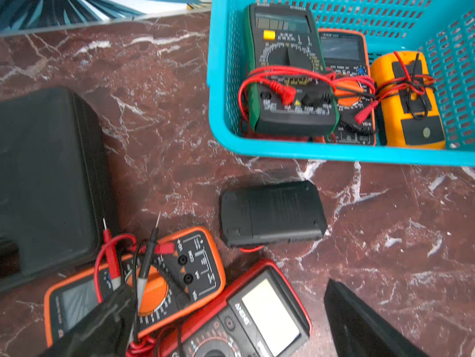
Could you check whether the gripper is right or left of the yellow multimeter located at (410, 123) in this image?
Left.
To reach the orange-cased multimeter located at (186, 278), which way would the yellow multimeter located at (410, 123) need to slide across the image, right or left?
Left.
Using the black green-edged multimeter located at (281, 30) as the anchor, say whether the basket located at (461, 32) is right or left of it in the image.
Right.
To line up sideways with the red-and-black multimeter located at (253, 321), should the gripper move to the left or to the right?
Right.
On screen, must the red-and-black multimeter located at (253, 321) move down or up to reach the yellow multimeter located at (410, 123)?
Up.
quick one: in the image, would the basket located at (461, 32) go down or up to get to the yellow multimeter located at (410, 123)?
Down.
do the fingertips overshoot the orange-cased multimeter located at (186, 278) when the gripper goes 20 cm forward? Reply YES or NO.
YES.
